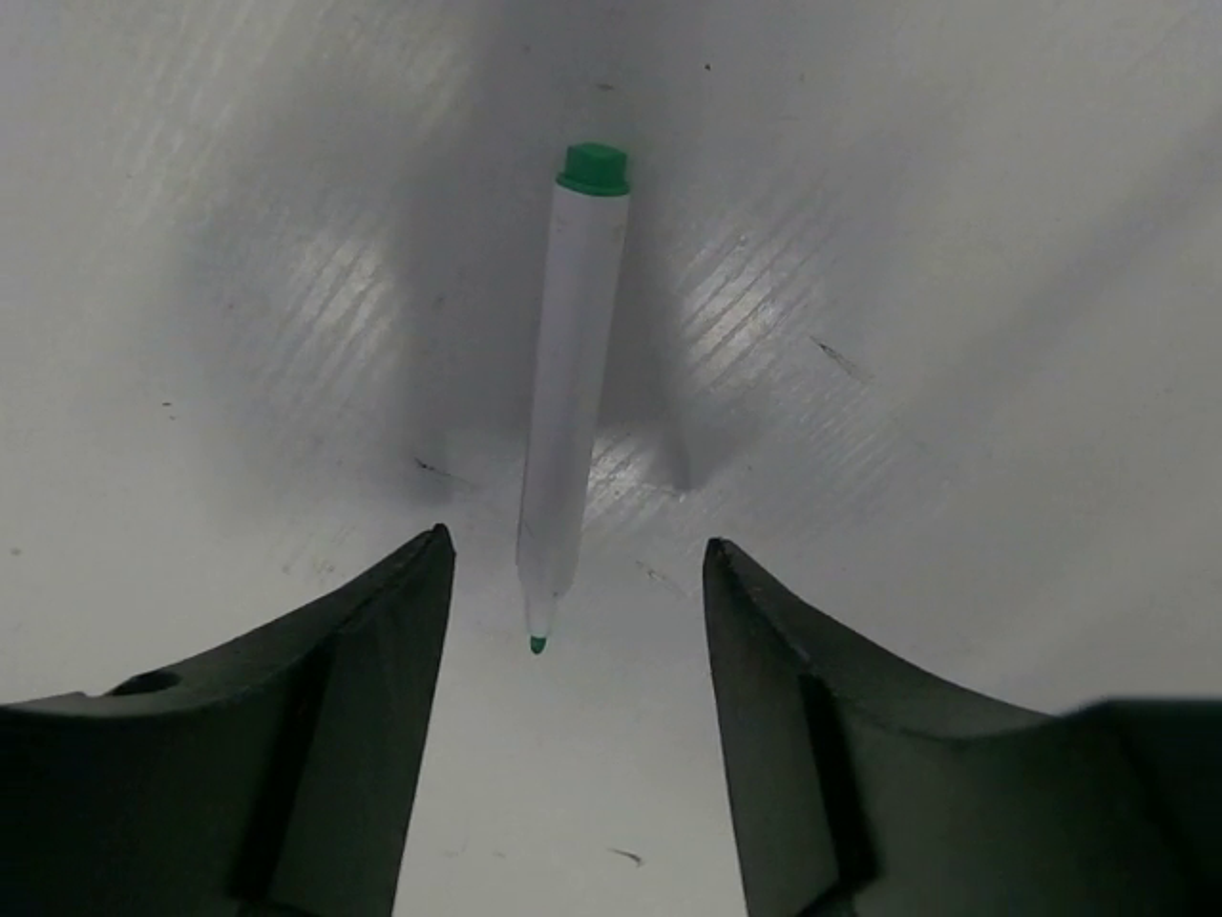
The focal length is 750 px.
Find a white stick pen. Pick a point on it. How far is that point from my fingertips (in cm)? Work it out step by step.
Where the fingertips would meet: pixel (578, 552), depth ≈ 14.9 cm
White stick pen: pixel (592, 186), depth ≈ 12.9 cm
Ahead = object depth − fingertip depth = 12.9 − 14.9 = -2.0 cm
Right of the fingertips ≈ 0.3 cm
Down from the fingertips ≈ -6.6 cm
Total distance = √(ahead² + right² + down²) = √((-2.0)² + 0.3² + (-6.6)²) = 6.9 cm
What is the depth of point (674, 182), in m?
0.133
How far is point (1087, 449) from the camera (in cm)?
16.8
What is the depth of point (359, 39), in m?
0.119
